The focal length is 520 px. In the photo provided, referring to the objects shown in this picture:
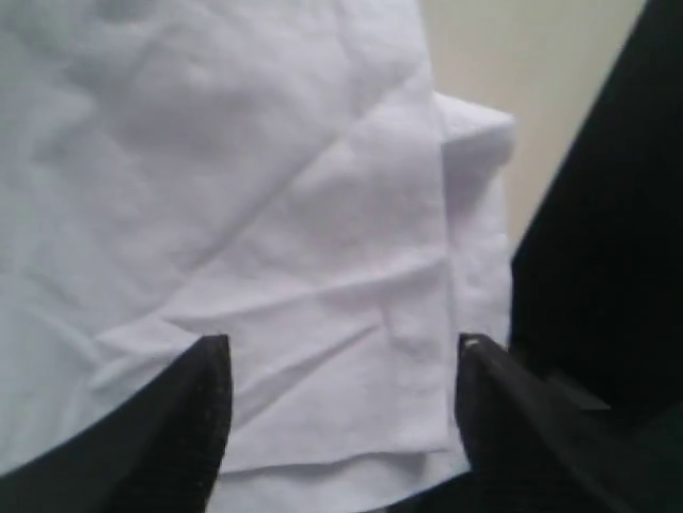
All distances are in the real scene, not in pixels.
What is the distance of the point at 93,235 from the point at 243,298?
6.1 centimetres

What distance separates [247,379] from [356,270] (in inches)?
2.29

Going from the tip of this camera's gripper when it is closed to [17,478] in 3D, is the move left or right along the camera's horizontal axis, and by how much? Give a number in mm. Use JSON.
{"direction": "left", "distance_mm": 41}

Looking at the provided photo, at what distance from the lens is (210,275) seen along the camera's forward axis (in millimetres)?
203

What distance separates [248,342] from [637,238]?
0.159 meters

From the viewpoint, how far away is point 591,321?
21.4cm

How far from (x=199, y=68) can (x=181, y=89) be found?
0.40 inches

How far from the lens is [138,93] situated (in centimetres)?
20.1

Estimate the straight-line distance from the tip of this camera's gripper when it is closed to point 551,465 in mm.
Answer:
54

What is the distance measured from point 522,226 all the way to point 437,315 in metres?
0.049

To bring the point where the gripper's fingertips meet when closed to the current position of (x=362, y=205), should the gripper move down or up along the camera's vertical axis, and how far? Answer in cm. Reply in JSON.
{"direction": "up", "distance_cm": 4.2}

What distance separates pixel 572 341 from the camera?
214mm

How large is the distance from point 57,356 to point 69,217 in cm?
5.2

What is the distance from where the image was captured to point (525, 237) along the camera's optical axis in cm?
20.9

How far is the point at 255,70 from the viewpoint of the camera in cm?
20.1

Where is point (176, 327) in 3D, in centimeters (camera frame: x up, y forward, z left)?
(-3.6, 19.9, 6.2)

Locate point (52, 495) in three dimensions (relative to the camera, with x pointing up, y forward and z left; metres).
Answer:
(-0.030, 0.061, 0.033)

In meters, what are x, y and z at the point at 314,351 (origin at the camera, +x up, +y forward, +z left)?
(-0.045, 0.202, 0.010)

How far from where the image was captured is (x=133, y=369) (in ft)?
0.637

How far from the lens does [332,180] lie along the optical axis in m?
0.203

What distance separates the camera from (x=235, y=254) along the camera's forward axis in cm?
20.3

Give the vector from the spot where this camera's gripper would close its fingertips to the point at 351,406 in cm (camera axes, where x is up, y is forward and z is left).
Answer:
(-3.5, 8.3, -0.3)
